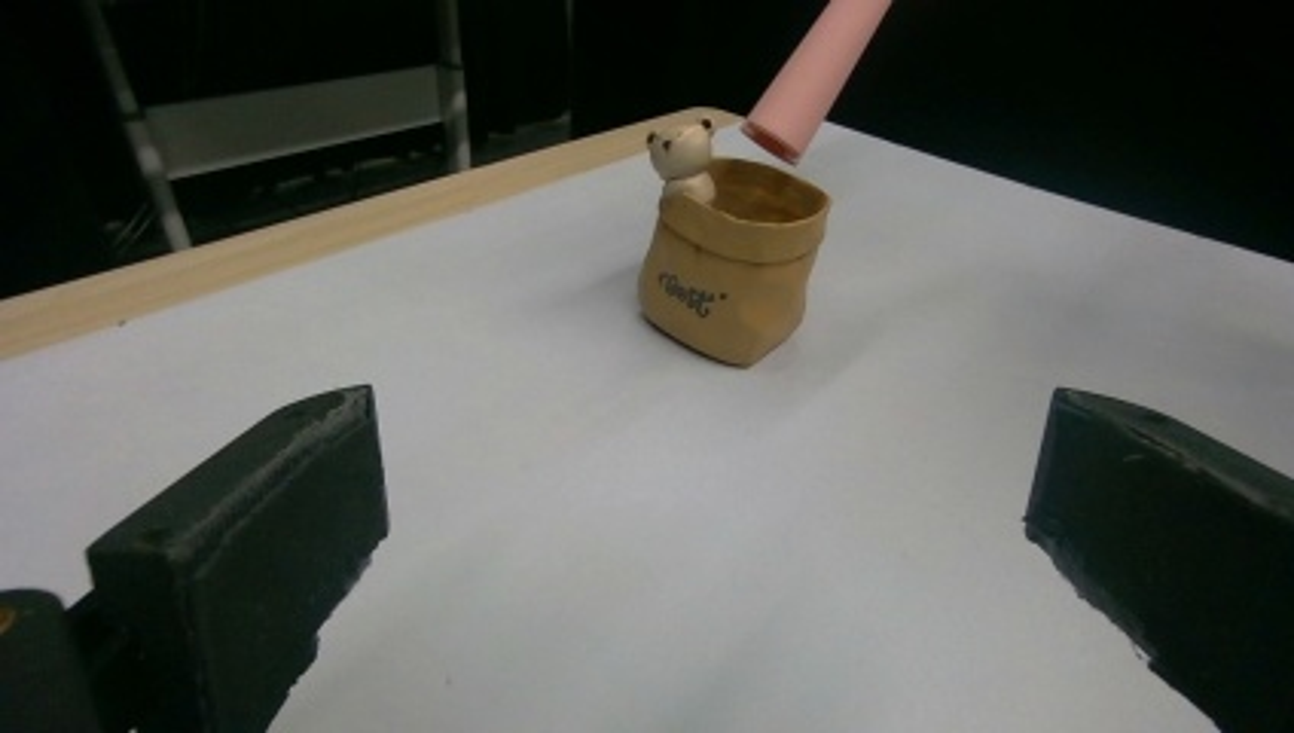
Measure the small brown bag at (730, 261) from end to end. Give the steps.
Real size ≈ 10.1 cm
Endpoints: (705, 353), (758, 162)
Size in pixels = √((758 − 705)² + (353 − 162)²) = 198 px
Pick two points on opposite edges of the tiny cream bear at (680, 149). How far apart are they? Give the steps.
Real size ≈ 2.7 cm
Endpoints: (680, 126), (680, 190)
Size in pixels = 190 − 126 = 64 px
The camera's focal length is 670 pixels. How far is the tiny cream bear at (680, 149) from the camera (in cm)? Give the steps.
Depth = focal length × real size / size in pixels = 670 × 2.7 / 64 = 28.3 cm
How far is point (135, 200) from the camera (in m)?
1.47
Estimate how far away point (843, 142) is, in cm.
63.9
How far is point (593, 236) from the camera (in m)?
0.43
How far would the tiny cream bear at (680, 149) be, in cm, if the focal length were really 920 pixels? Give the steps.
Depth = focal length × real size / size in pixels = 920 × 2.7 / 64 = 38.8 cm
